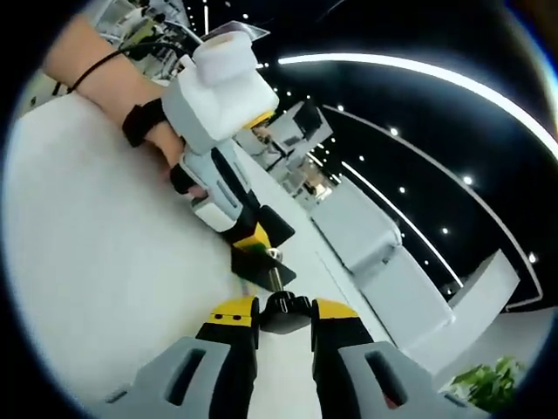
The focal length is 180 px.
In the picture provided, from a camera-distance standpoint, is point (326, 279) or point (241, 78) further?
point (326, 279)

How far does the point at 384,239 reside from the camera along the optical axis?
0.676m

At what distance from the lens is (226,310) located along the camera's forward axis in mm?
86

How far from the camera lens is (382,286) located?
599mm

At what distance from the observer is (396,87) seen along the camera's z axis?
6.711 feet

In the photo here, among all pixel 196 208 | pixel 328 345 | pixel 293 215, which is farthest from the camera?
pixel 293 215

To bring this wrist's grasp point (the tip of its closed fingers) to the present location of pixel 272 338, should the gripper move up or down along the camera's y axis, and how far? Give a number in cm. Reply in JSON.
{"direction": "down", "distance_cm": 4.4}

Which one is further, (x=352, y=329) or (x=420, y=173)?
(x=420, y=173)

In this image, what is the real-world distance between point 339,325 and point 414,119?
132.41 inches

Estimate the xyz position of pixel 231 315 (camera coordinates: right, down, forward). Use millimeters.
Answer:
(-29, 55, 82)

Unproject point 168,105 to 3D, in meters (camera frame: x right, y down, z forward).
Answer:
(-0.078, -0.070, 0.088)

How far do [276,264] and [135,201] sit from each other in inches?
4.76

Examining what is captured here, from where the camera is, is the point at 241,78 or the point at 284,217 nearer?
the point at 241,78

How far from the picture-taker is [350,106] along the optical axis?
355.0 centimetres

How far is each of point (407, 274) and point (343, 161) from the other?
4.990 m

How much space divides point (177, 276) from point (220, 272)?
41 mm

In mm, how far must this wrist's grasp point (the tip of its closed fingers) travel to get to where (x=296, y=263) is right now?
172

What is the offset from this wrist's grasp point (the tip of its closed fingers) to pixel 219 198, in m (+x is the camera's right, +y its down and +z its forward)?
(-0.061, -0.064, 0.002)

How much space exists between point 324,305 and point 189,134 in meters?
0.135

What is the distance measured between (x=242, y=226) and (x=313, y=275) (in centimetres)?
21.5

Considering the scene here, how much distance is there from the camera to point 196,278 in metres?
0.104

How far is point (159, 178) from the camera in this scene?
0.135 meters

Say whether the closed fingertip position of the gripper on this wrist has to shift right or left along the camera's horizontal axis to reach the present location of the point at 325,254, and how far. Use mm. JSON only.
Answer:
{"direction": "right", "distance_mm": 120}

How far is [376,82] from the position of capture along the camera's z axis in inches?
91.46

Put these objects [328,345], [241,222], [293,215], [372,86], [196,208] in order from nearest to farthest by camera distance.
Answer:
1. [328,345]
2. [196,208]
3. [241,222]
4. [293,215]
5. [372,86]

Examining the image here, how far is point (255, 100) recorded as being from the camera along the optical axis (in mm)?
104

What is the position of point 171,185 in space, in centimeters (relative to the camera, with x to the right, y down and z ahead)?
(-10.7, -2.3, 14.5)
